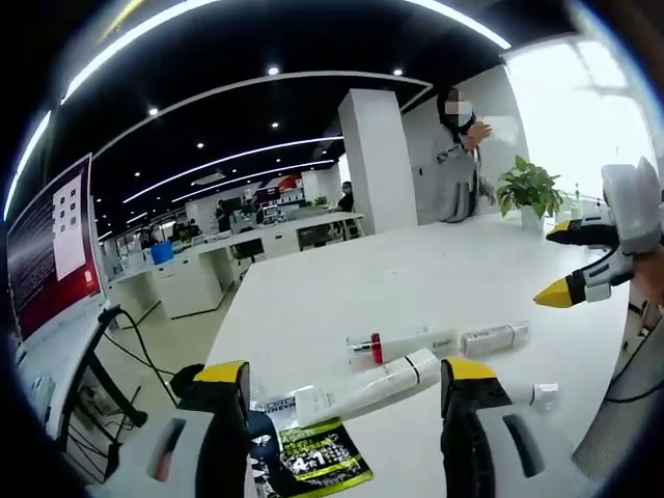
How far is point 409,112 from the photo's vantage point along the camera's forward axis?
313.1cm

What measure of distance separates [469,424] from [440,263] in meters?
0.640

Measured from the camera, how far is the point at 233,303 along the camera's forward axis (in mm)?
608

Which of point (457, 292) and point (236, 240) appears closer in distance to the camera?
point (457, 292)

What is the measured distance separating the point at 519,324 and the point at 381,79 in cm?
352.8

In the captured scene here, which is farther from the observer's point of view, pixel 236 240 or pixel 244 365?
pixel 236 240

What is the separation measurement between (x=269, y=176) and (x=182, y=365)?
191.85 inches

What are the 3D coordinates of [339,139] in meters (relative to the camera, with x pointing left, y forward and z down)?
(0.056, 4.740, -2.997)

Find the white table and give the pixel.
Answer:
(436, 275)

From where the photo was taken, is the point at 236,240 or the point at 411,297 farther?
the point at 236,240

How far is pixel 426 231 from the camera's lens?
1068 mm

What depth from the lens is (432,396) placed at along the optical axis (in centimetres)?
21.6

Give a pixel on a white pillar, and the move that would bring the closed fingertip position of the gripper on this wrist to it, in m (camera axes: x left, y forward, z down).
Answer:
[377,162], offset (-0.457, 2.480, -1.348)

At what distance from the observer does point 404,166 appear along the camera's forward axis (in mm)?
2694

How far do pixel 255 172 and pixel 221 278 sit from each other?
3.343 metres

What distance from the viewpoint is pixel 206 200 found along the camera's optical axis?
4.757 metres

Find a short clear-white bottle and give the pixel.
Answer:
[495, 336]

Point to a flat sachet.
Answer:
(316, 455)

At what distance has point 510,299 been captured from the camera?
1.175 ft

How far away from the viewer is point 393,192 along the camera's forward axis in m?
2.753

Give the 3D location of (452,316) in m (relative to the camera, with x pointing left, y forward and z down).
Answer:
(-0.208, 0.365, 0.102)
